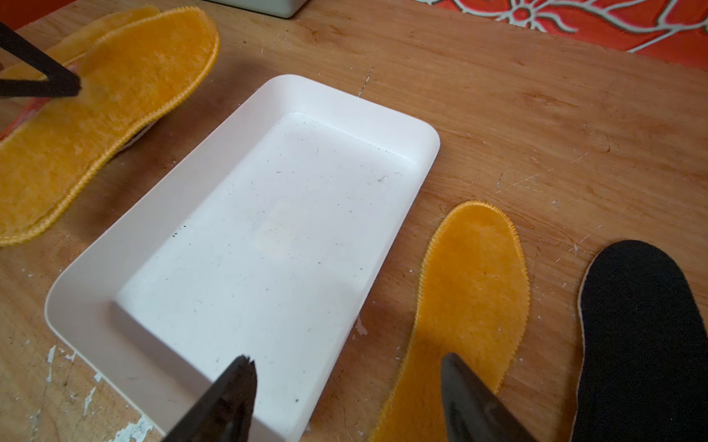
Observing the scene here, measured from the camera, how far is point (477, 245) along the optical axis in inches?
9.32

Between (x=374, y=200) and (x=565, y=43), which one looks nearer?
(x=374, y=200)

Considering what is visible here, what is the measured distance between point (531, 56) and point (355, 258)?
0.379 m

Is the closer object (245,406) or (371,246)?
(245,406)

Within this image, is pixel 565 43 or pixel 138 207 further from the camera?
pixel 565 43

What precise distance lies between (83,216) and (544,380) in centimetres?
39.9

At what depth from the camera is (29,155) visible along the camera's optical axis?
0.192 metres

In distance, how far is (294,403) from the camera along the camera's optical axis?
0.183m

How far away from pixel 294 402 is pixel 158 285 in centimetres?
13.7

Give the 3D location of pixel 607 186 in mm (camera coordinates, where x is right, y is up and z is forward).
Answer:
(247, 32, 276)

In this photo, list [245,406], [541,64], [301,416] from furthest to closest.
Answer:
[541,64], [301,416], [245,406]

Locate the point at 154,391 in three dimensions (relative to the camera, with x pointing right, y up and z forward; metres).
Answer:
(-0.125, -0.099, 0.173)

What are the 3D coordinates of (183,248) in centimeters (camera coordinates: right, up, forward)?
(-14.6, -2.1, 23.2)

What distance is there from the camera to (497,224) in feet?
0.808

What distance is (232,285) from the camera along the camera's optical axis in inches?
8.54

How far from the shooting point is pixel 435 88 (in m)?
0.349

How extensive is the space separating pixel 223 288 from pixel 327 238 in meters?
0.090

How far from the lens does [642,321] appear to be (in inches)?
8.20

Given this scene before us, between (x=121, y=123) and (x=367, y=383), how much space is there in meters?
0.268

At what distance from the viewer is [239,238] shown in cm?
23.6

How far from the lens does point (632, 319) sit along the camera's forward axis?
0.686 ft

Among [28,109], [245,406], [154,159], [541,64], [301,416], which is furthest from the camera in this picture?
[541,64]

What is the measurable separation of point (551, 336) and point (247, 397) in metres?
0.216
